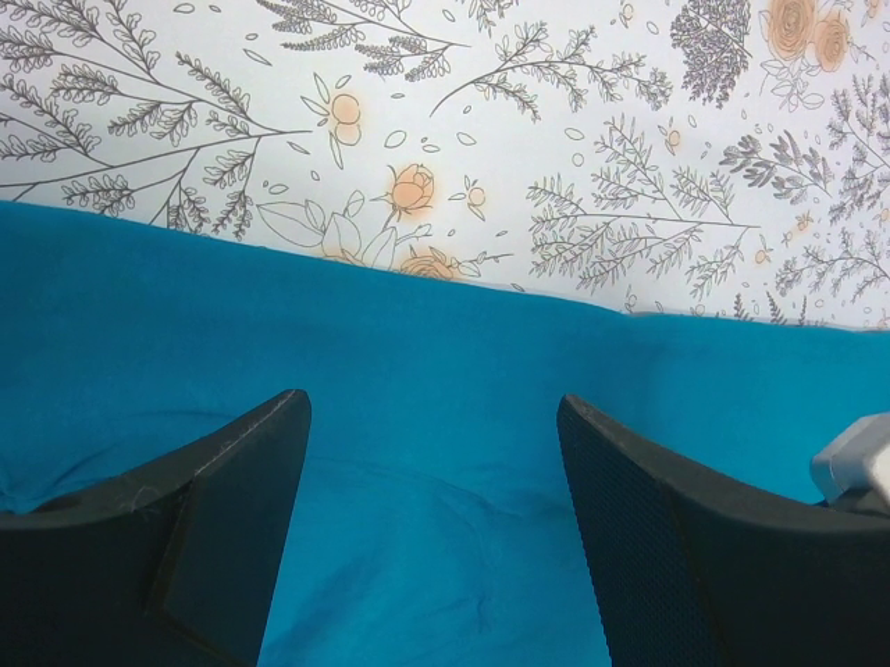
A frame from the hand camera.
The distance from the gripper fingertips to the cloth @ (434, 555) is what in centimeters? Spell it out.
Answer:
fourteen centimetres
